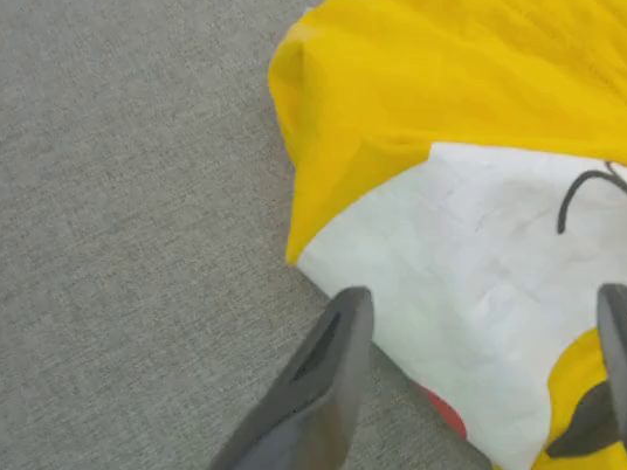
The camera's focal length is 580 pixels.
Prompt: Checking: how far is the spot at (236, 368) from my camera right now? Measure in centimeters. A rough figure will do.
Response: 16 cm

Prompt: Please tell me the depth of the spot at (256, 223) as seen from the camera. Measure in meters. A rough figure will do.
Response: 0.18 m

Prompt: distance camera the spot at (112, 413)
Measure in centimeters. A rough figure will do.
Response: 16 cm

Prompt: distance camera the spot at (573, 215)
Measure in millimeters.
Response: 132 mm

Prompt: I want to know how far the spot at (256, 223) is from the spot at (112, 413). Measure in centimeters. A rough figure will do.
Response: 6 cm

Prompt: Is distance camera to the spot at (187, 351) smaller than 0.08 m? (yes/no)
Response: No

